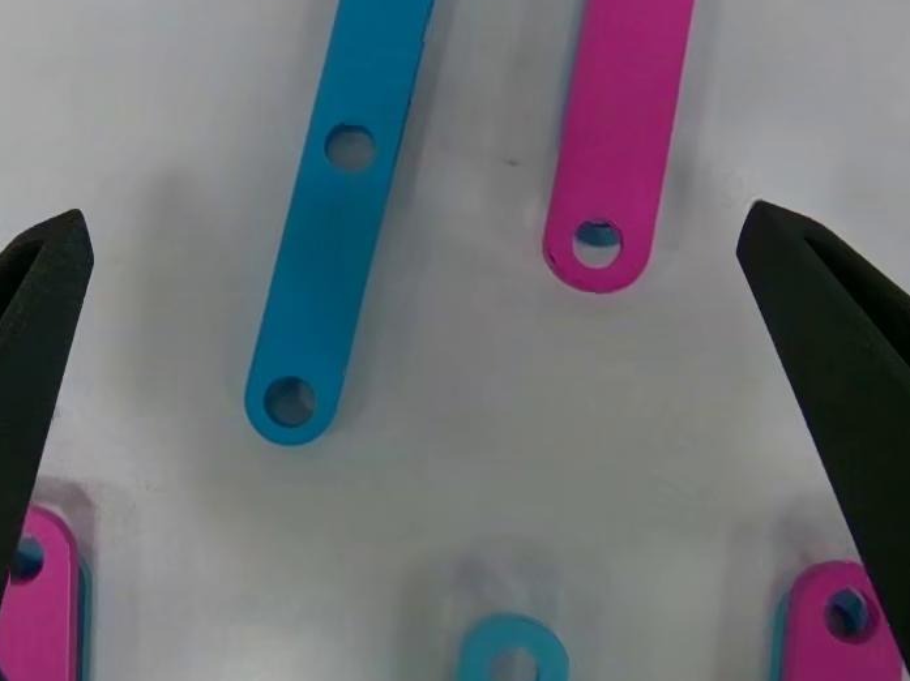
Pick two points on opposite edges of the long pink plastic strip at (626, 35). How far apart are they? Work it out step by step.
Real size ≈ 2.0 cm
Opposite edges: (582, 28), (686, 46)
Size in the image = sqrt((686 - 582)^2 + (46 - 28)^2) = 106 px
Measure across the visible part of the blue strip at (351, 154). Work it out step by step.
Real size ≈ 1.8 cm
Opposite edges: (304, 143), (394, 165)
Size in the image = sqrt((394 - 304)^2 + (165 - 143)^2) = 93 px
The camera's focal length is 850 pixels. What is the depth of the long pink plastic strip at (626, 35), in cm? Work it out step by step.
Depth = focal length * real size / size in the image = 850 * 2.0 / 106 = 16.0 cm
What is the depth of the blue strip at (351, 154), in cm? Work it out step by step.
Depth = focal length * real size / size in the image = 850 * 1.8 / 93 = 16.5 cm
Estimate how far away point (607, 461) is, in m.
0.169
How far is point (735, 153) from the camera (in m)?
0.175
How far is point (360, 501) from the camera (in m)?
0.169
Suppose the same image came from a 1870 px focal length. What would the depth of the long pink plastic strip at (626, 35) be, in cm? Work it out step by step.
Depth = focal length * real size / size in the image = 1870 * 2.0 / 106 = 35.3 cm
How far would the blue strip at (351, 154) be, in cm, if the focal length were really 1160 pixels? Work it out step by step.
Depth = focal length * real size / size in the image = 1160 * 1.8 / 93 = 22.5 cm
